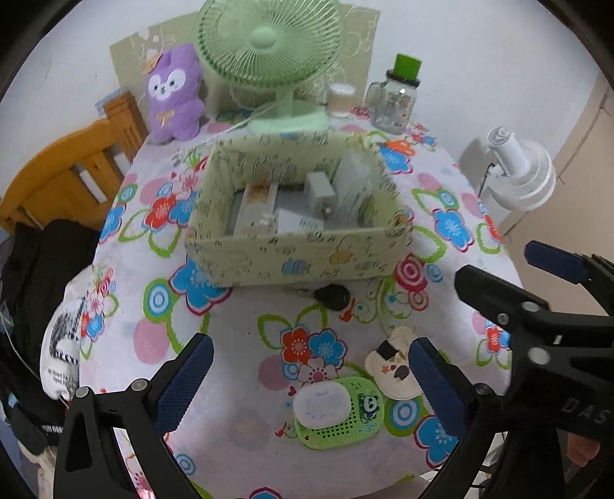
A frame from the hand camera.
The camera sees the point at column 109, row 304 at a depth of 23.7 centimetres.
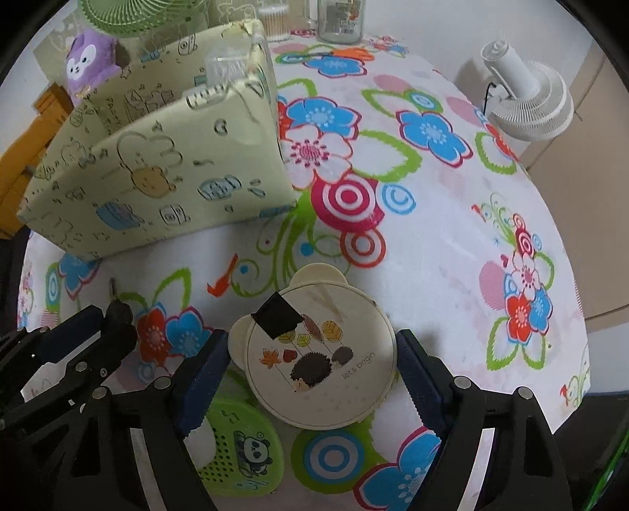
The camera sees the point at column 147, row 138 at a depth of 7.2 centimetres.
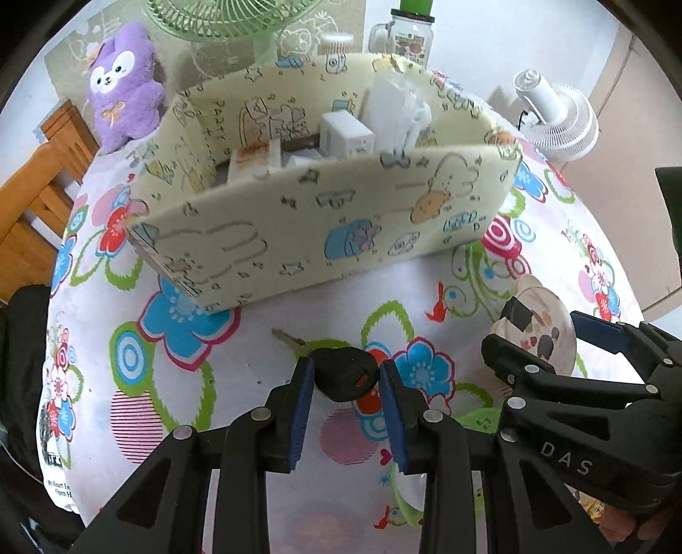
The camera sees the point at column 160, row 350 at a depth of 14.9 centimetres.
